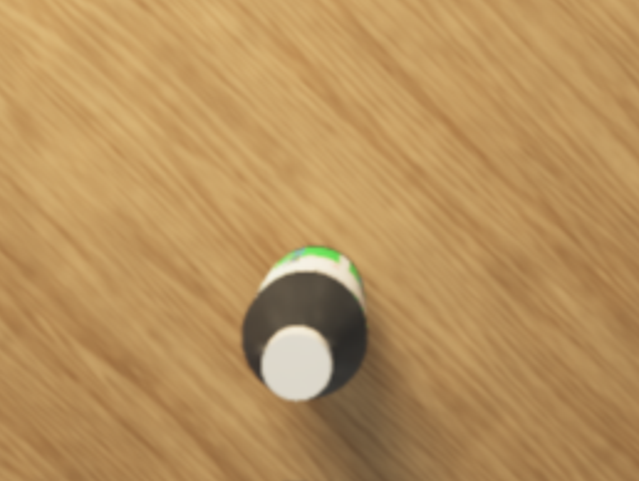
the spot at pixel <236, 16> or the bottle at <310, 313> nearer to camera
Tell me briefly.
It looks like the bottle at <310, 313> is nearer.

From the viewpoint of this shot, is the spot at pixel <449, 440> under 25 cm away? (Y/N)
N

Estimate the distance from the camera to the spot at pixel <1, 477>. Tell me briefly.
The camera is 59.4 cm from the spot at pixel <1, 477>.

